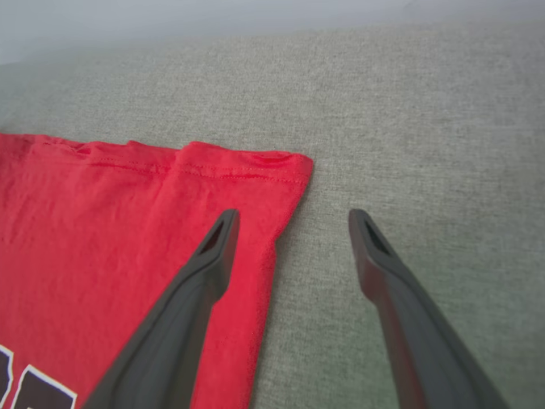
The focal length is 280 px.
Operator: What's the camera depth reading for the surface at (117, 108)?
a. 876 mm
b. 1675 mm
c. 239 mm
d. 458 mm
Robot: c
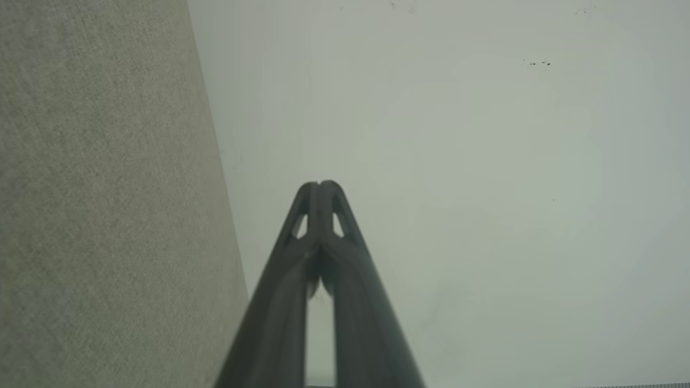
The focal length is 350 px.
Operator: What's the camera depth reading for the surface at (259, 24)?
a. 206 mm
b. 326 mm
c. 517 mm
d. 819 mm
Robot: c
